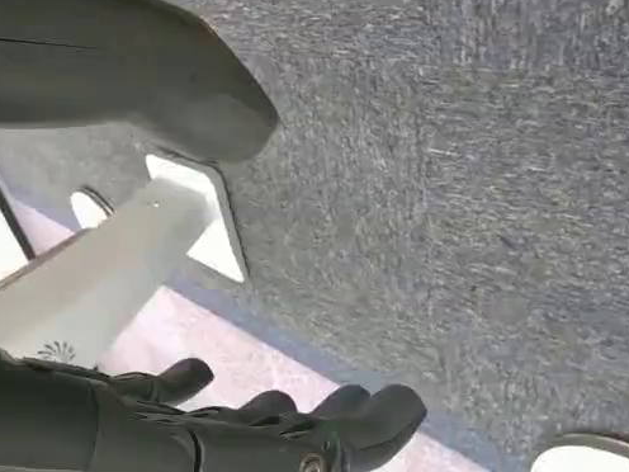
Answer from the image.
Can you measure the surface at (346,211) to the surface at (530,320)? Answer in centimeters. Approx. 34.8cm
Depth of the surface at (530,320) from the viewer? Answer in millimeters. Approx. 852mm
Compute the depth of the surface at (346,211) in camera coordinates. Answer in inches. Approx. 39.0in
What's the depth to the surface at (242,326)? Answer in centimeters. Approx. 153.8cm
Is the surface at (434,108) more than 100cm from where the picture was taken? No
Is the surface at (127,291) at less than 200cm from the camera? Yes
